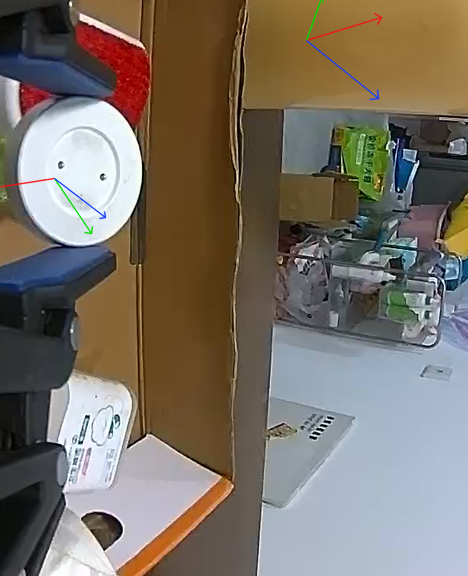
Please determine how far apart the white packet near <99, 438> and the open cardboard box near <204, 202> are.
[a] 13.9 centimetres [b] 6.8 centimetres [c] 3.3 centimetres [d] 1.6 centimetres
[a] 13.9 centimetres
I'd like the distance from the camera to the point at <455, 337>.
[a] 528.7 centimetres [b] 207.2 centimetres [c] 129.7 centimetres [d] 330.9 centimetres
[b] 207.2 centimetres
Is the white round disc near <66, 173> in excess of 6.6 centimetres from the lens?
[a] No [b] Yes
[b] Yes
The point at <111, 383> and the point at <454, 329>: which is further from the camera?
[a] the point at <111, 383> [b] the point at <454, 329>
[b] the point at <454, 329>
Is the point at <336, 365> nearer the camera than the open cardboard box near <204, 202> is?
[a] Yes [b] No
[b] No
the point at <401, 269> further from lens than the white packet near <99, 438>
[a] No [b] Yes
[b] Yes
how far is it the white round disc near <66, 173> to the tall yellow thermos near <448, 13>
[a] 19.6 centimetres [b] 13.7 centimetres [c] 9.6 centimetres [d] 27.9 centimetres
[d] 27.9 centimetres
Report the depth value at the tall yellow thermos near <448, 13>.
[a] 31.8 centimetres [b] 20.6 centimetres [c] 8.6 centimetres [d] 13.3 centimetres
[a] 31.8 centimetres
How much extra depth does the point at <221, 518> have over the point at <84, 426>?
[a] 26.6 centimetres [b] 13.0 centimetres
[a] 26.6 centimetres
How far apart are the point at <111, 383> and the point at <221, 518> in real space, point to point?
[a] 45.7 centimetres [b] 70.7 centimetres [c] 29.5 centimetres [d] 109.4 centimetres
[c] 29.5 centimetres
